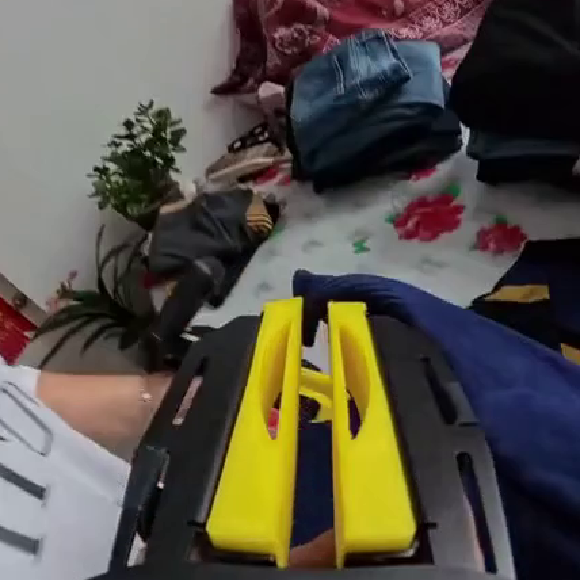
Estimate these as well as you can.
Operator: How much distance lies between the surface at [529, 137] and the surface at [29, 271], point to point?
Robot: 1704 millimeters
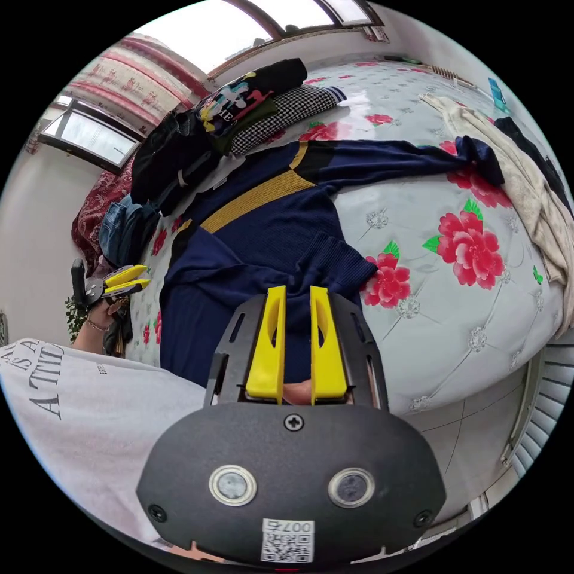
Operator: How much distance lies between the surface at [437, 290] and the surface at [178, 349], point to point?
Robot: 493 millimeters
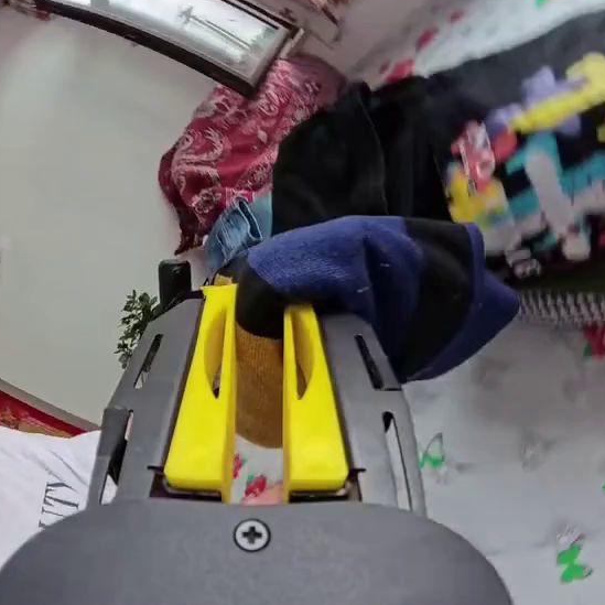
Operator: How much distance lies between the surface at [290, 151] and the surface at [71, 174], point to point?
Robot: 1422 millimeters
